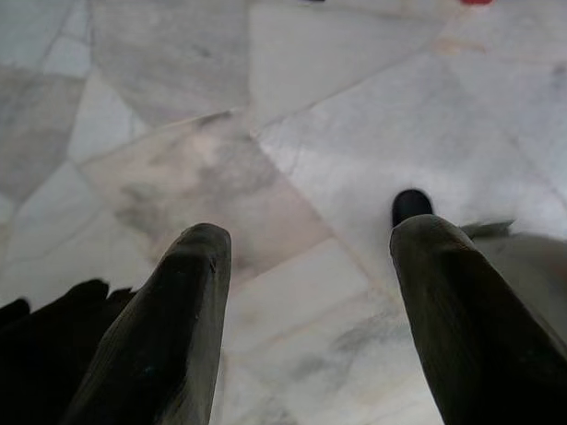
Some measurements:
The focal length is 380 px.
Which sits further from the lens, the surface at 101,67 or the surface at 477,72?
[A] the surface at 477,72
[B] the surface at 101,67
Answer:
B
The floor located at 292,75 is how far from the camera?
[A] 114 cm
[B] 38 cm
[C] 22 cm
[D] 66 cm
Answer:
D
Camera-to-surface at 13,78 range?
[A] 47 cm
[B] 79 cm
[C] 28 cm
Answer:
B
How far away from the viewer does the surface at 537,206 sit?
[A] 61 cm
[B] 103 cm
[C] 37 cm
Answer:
A
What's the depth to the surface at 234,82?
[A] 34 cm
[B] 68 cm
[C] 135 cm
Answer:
B
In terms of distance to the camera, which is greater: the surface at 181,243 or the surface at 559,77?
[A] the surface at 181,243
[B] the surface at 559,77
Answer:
B
